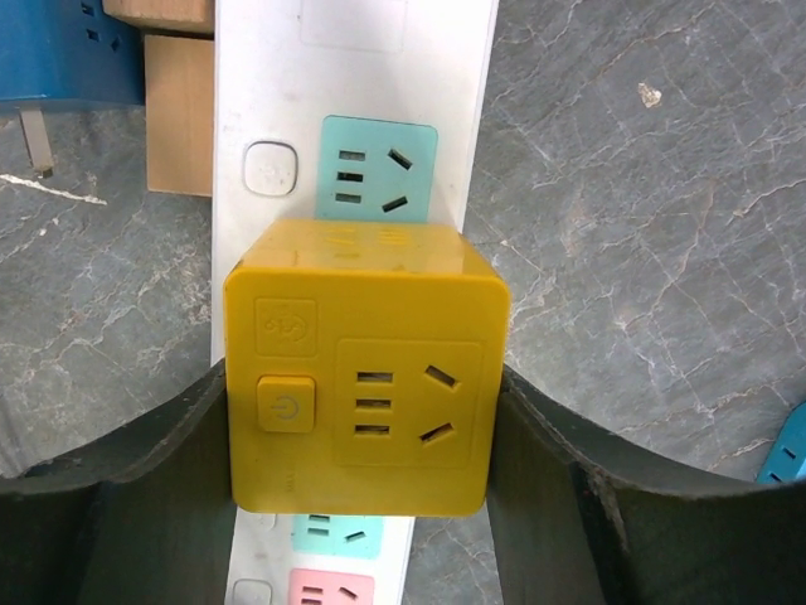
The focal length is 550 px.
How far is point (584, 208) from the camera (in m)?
0.203
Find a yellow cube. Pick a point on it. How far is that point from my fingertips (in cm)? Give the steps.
Where the fingertips would meet: pixel (365, 365), depth: about 15.0 cm
Yellow cube: pixel (368, 303), depth: about 10.9 cm
Forward = object depth - fingertip depth = 10.9 - 15.0 = -4.1 cm
Right of the fingertips: about 0.1 cm
Down from the fingertips: about -1.7 cm
Straight-line distance = sqrt(forward^2 + right^2 + down^2) = sqrt((-4.1)^2 + 0.1^2 + (-1.7)^2) = 4.4 cm
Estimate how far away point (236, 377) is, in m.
0.114
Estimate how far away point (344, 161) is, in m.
0.159
